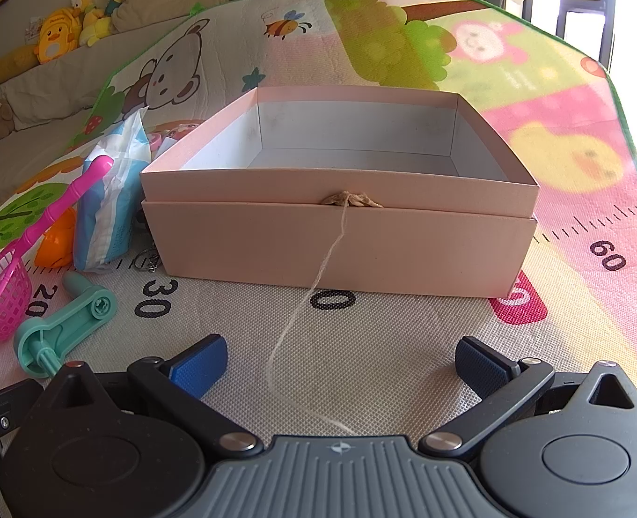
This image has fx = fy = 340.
Depth reading at pixel x=230, y=299?
Roughly 18.6 centimeters
Depth to pixel x=283, y=246, please.
Roughly 17.4 centimeters
From pixel x=120, y=398, how far is pixel x=283, y=246?
Roughly 11.1 centimeters
What's the depth of pixel x=607, y=344 in this frame?
Roughly 13.8 centimeters
Can you tell if pixel x=222, y=153 is closer to the camera than pixel x=120, y=398?
No
what is distance of pixel x=538, y=15 to the camera
Roughly 224.5 centimeters
